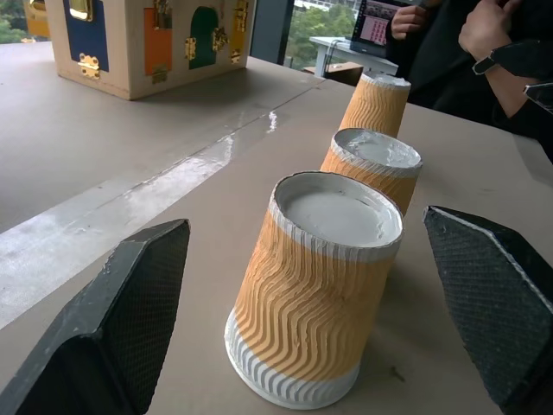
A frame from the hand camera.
distance camera the cup at (314, 290)
Use inches.
Answer:
4.9
Can you tell me which is farther away, the spot at (392, 115) or the spot at (394, 232)?
Answer:
spot at (392, 115)
How far would I have to move to get from the spot at (516, 251) to the cup at (314, 290) in a straight line (inches)?
Answer:
2.8
Camera-to-spot at (33, 296) range (inches)?
Answer:
6.9
In this image, which is closer: the spot at (516, 251) or the spot at (293, 140)?
Answer:
spot at (516, 251)
When you look at this picture and think about how far things are from the camera, which would you say is nearer, the spot at (98, 120) or the spot at (41, 161)?
Answer:
spot at (41, 161)
